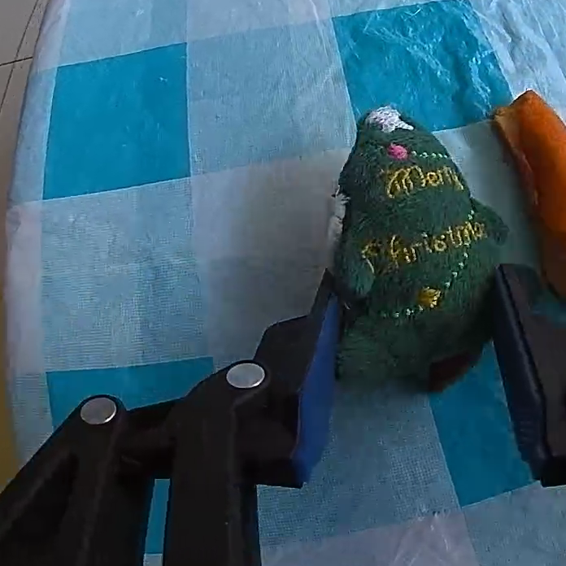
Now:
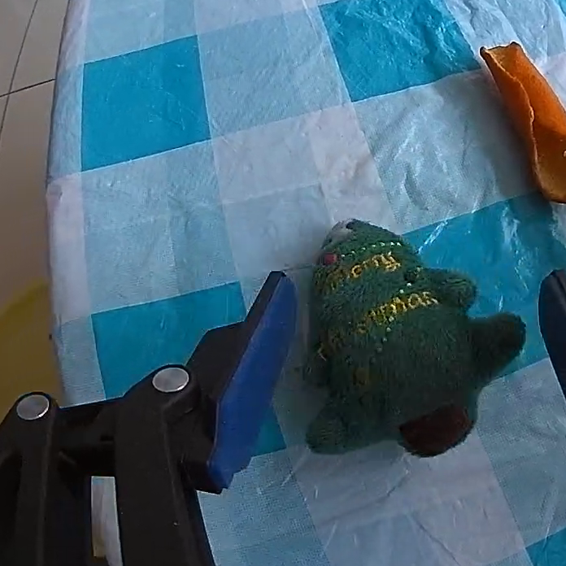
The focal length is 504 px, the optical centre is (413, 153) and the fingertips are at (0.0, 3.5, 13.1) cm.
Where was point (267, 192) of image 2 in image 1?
[249, 251]
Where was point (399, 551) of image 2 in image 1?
out of view
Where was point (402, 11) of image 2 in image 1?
[430, 34]
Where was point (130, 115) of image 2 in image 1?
[101, 135]
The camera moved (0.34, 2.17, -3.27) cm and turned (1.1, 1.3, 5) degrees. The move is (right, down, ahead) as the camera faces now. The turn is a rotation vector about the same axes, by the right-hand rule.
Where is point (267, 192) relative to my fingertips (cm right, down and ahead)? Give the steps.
Same point in image 1: (249, 251)
Lens distortion: small
Without the rotation = (249, 251) rotated by (-1.1, -1.3, -5) degrees = (245, 276)
Disparity in y = 276 − 192 = 84 px
Pixels from centre = 276 − 153 = 123 px
Depth = (focal length × move down − pixels from centre × move ahead) ÷ disparity = (504 × 2.17 − 123 × (-3.27)) ÷ 84 = (1093.68 − (-402.21)) ÷ 84 = 1495.89 ÷ 84 = 17.8 cm
Right of the camera ≈ -5.3 cm
Down from the camera ≈ 1.4 cm
Offset = (right, down, depth) − fingertips = (-5.3, 1.4, 17.8) − (0.0, 3.5, 13.1) = (-5.3, -2.1, 4.7) cm
Is that point where the fingertips would close? no
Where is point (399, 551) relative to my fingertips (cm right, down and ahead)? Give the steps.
Same point in image 1: out of view, so can't triangulate
Depth by eye ≈ 11.3 cm
Right of the camera ≈ -0.4 cm
Down from the camera ≈ 11.7 cm
Offset = (right, down, depth) − fingertips = (-0.4, 11.7, 11.3) − (0.0, 3.5, 13.1) = (-0.4, 8.2, -1.8) cm
Is that point where the fingertips would close? no
